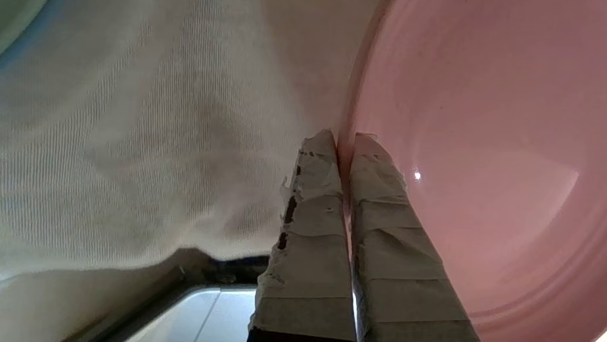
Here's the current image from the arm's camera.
range to pixel (424, 60): 155 millimeters
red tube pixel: not visible
pixel (582, 67) depth value: 186 millimeters
